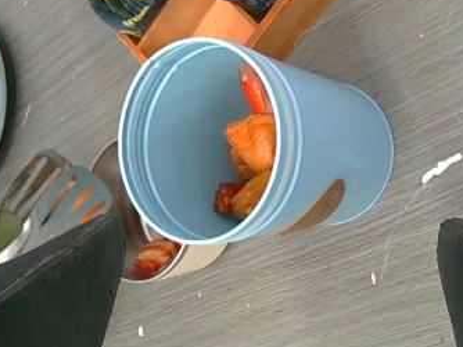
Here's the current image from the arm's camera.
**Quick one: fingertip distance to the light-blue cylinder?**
0.136 m

